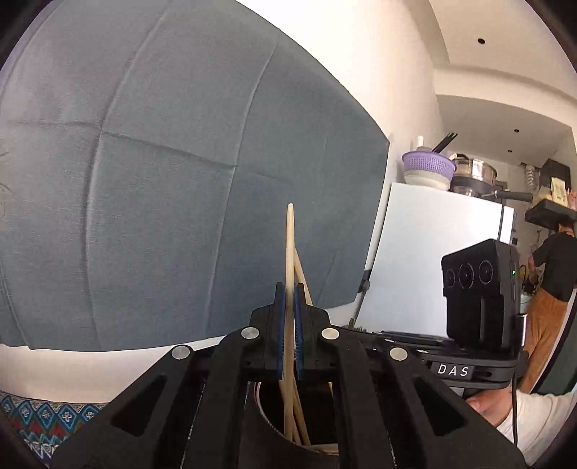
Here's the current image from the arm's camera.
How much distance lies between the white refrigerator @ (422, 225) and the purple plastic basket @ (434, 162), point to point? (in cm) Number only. 23.6
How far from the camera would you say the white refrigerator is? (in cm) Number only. 69.5
